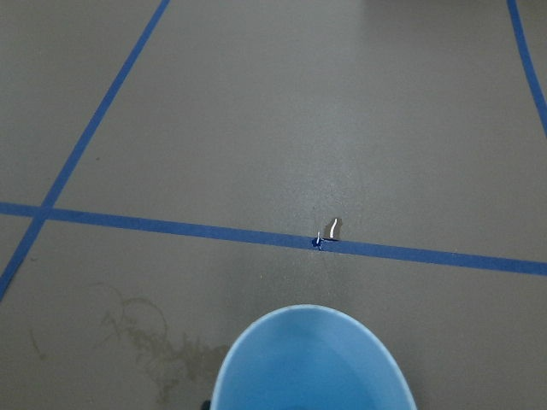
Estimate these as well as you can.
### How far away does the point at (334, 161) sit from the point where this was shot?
I'd say 326 mm.

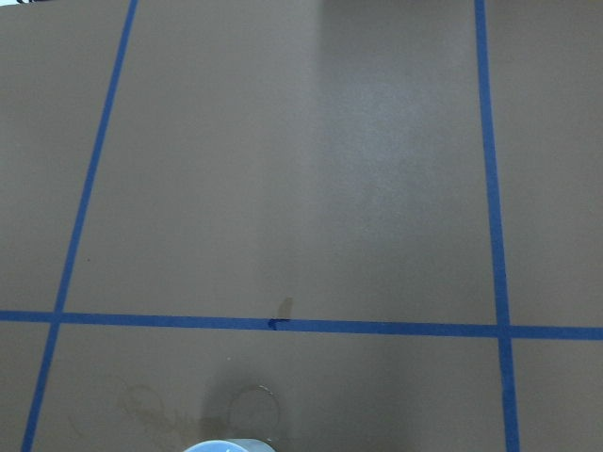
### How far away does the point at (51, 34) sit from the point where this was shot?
I'd say 533 mm.

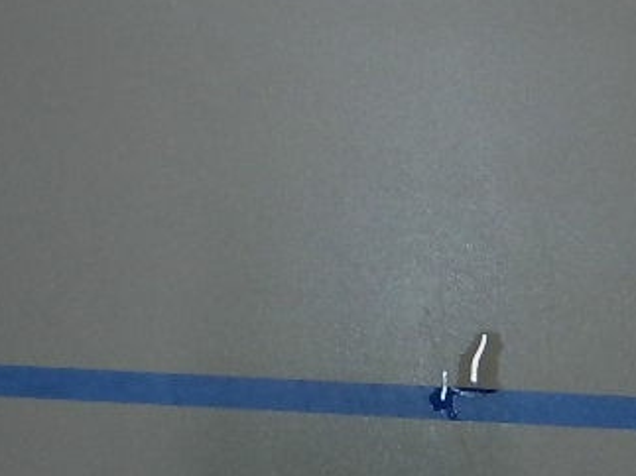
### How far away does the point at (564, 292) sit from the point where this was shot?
I'd say 274 mm.

